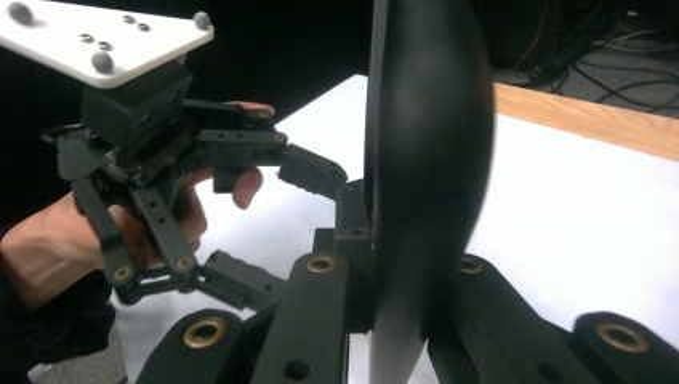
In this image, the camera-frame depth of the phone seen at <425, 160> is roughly 4 cm.
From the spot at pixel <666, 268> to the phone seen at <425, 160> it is 32 cm.
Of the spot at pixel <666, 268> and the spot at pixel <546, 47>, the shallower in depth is the spot at pixel <666, 268>.
